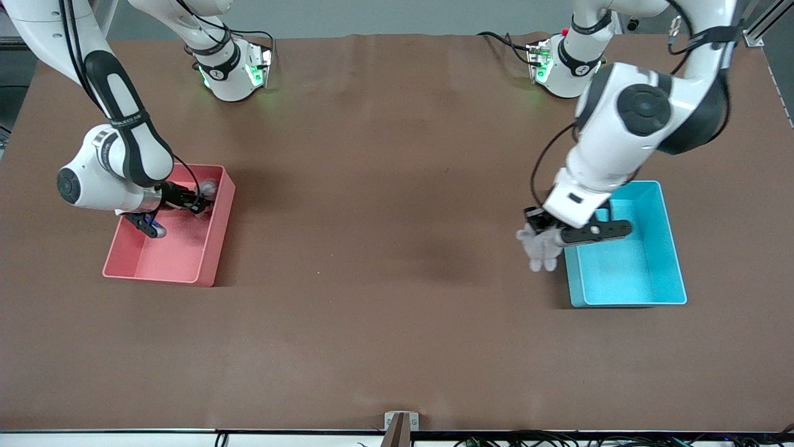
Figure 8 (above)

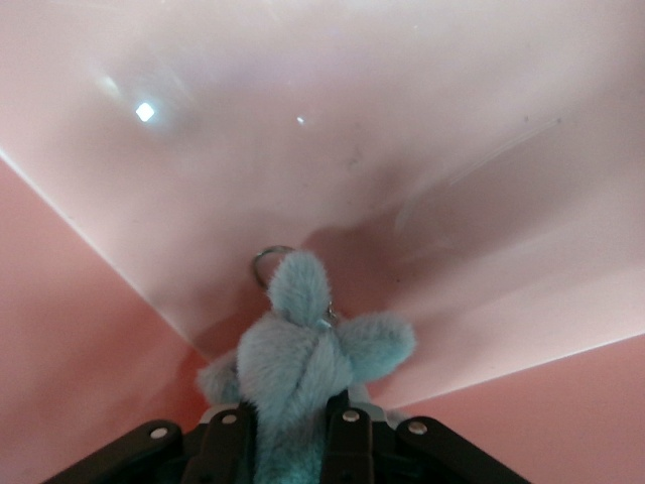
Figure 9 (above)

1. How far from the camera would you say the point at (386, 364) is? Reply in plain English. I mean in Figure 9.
Approximately 14.2 cm.
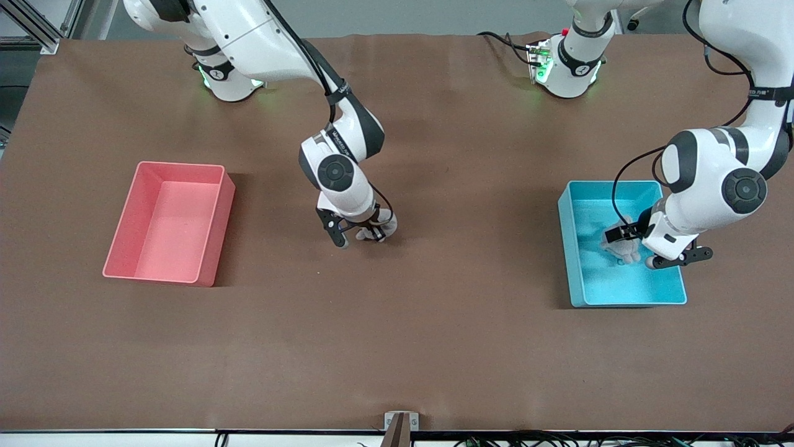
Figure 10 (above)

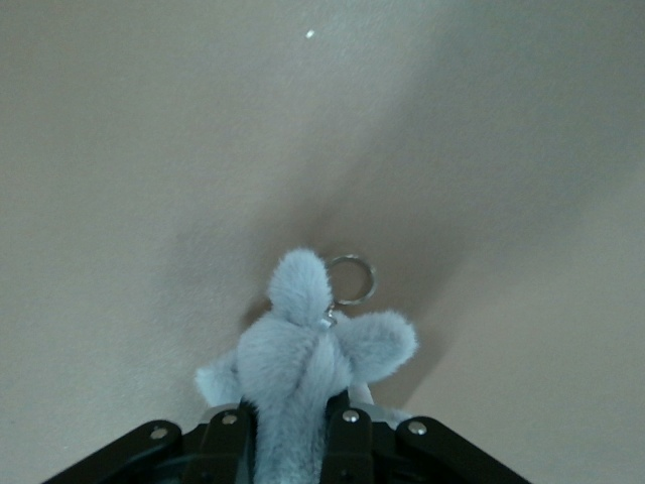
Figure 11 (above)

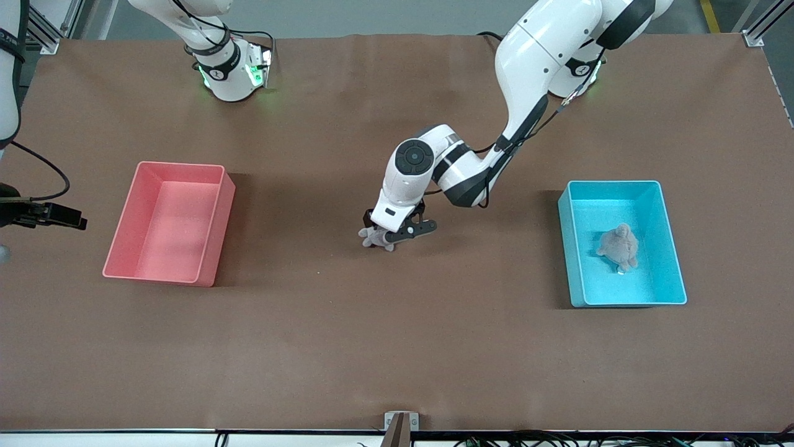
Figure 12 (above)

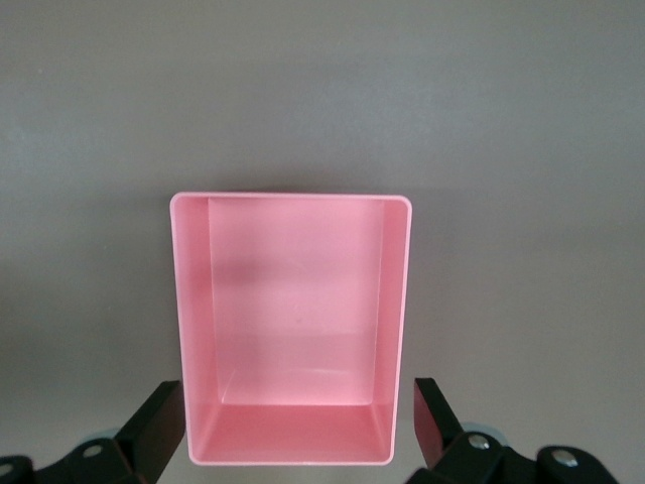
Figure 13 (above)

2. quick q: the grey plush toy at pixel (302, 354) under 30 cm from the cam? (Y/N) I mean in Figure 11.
Y
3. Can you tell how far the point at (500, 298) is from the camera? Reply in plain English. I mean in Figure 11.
Roughly 17.4 cm from the viewpoint.
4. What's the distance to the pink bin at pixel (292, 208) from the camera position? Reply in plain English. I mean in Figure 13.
Depth: 48.6 cm.
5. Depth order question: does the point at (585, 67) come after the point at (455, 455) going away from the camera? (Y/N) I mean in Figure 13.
Y
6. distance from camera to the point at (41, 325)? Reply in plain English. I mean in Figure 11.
18.1 cm.
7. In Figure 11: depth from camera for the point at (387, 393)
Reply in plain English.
18.4 cm, roughly.
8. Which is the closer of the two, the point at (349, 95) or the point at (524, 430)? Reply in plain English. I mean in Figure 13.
That's the point at (349, 95).
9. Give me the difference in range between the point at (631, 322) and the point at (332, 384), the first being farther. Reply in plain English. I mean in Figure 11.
Close to 3.9 cm.
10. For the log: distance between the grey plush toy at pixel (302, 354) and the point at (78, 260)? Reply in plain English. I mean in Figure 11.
11.2 cm or so.
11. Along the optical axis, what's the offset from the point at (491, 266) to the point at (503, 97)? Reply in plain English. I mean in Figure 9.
About -3.4 cm.
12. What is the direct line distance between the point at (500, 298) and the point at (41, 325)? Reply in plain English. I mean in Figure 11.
Close to 21.2 cm.
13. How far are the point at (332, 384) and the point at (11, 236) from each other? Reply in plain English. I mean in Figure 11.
That's roughly 15.5 cm.
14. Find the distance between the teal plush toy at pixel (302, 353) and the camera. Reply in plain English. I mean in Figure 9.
That's 13.2 cm.
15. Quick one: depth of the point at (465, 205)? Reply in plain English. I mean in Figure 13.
About 48.6 cm.
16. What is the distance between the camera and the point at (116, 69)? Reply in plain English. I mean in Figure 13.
Maybe 44.1 cm.
